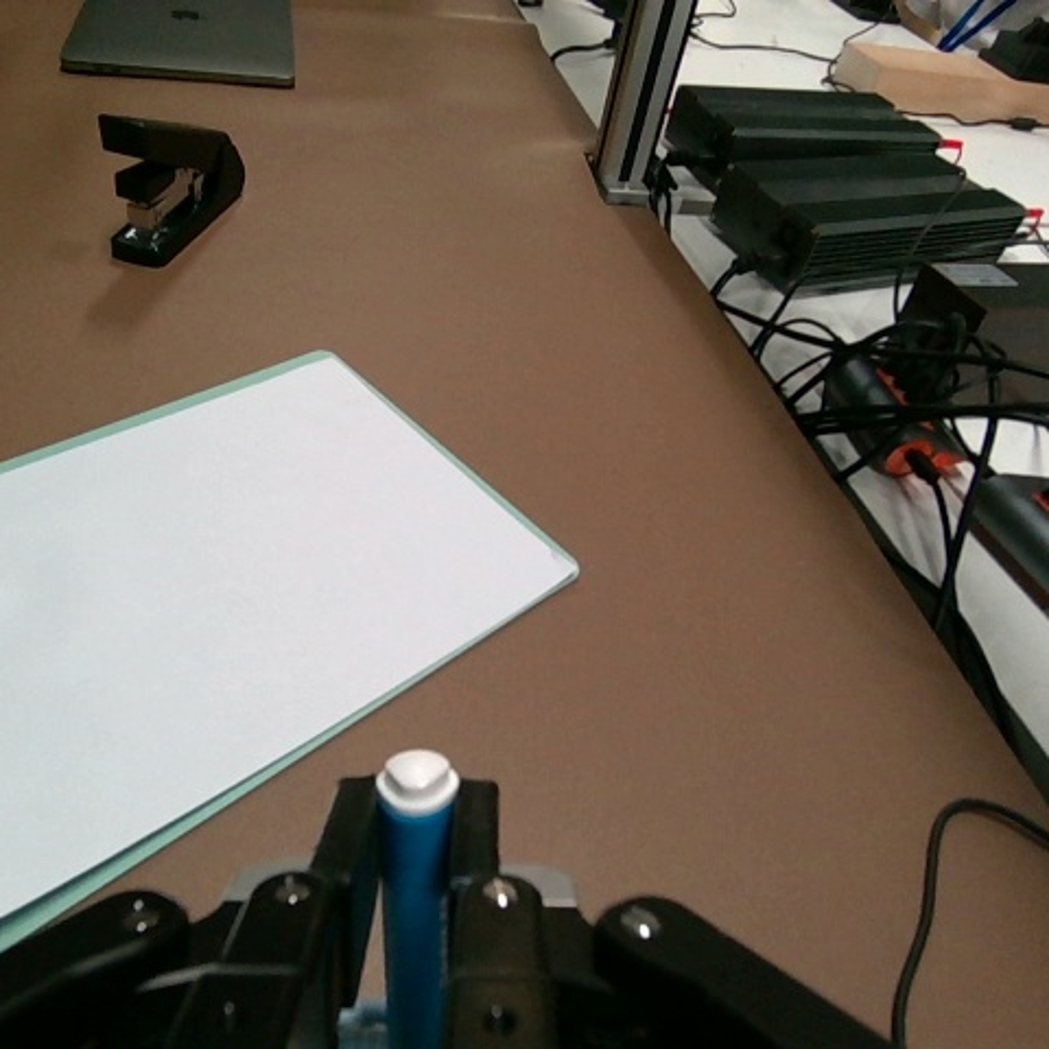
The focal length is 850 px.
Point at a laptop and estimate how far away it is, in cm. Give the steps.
Position in the image: (232, 42)
Endpoints: (64, 43), (291, 43)
Span in the image = 291 − 64 = 227 px
True span ≈ 21.8 cm
Distance = focal length × true span ÷ span in the image = 850 × 21.8 ÷ 227 = 81.6 cm
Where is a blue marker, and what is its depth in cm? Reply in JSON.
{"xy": [416, 787], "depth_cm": 14.3}
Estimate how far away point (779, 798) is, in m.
0.347
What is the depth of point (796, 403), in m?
0.570
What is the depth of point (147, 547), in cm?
39.0
